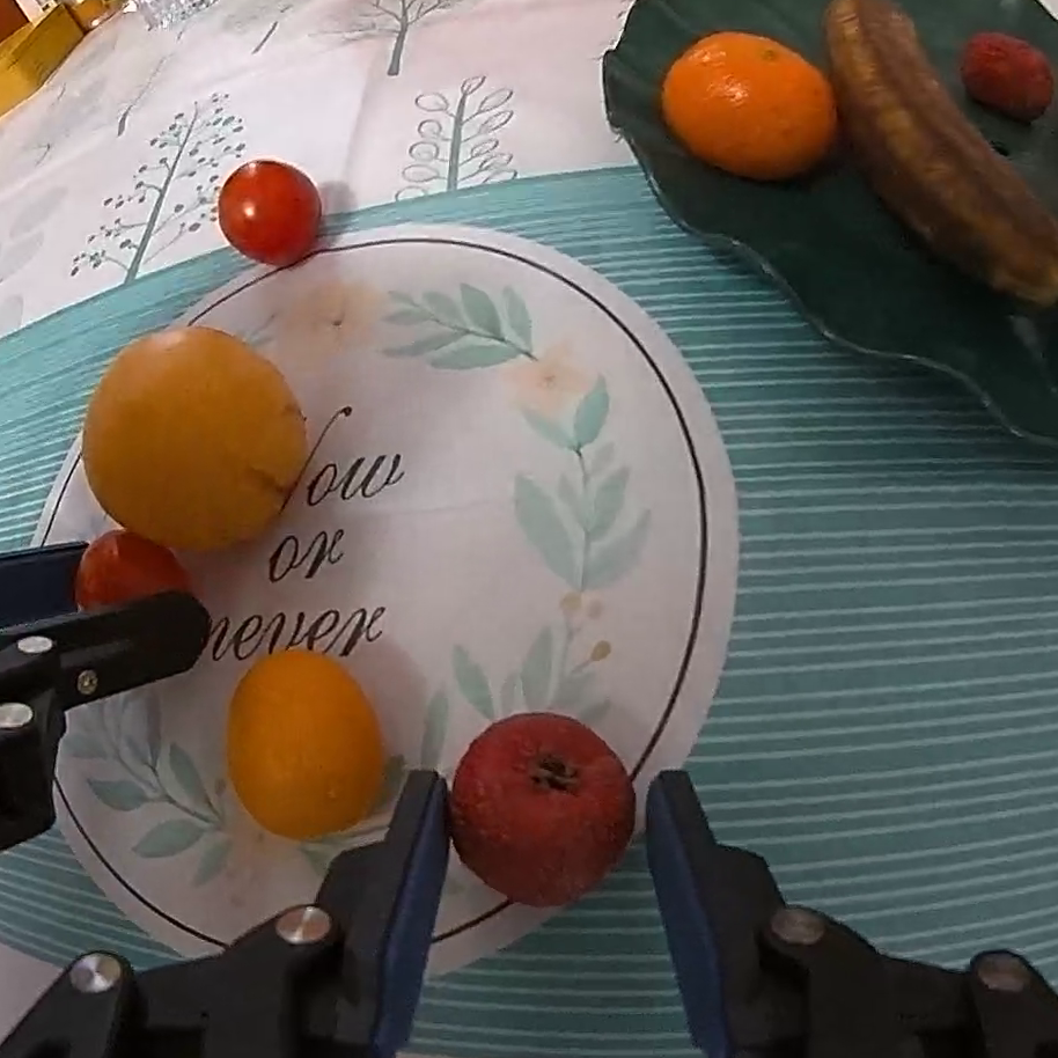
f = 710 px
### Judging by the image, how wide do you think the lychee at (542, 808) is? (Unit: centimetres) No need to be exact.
3 cm

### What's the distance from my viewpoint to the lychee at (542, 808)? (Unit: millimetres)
103 mm

